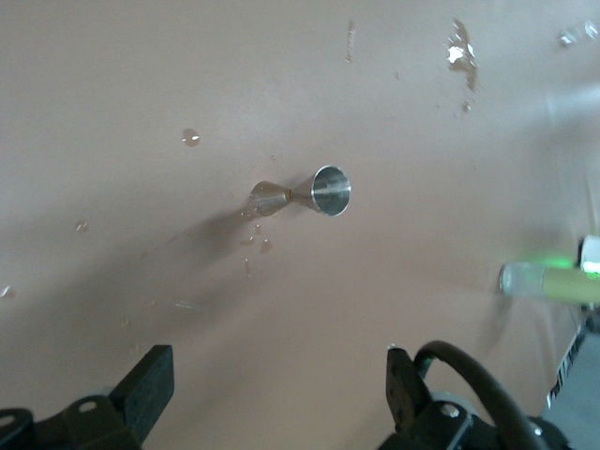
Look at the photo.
How far away from the viewer does pixel x=586, y=327 sit (centimetres)? Reply in plain English.
=> 118.6 centimeters, roughly.
From the camera, how far is pixel x=438, y=378 (centimetres)? Reply in plain English.
=> It's 65.9 centimeters away.
How far does the camera sit from pixel x=253, y=365 (centimetres)? Reply in plain English.
=> Somewhere near 42.6 centimeters.
Estimate how far from the lens pixel x=21, y=332 is. [centimetres] Reply in plain English.
=> Around 29.4 centimeters.
From this vantage point, how far off is pixel x=15, y=119 (centimetres)? Reply in plain English.
=> About 29.2 centimeters.
